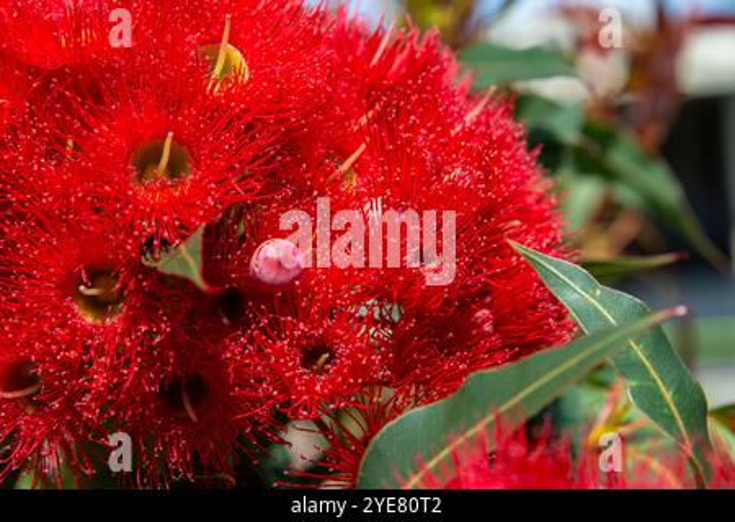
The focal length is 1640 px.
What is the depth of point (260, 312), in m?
0.373
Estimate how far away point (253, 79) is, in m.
0.384
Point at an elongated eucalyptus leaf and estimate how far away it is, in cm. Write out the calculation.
Location: (485, 408)
Edge pixels: (358, 477), (678, 310)
Apparent size = sqrt((678 - 358)**2 + (477 - 310)**2) = 361 px
Physical size ~ 7.5 cm
Distance = focal length * physical size / apparent size = 1640 * 7.5 / 361 = 34.1 cm
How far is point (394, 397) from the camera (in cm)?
37.9
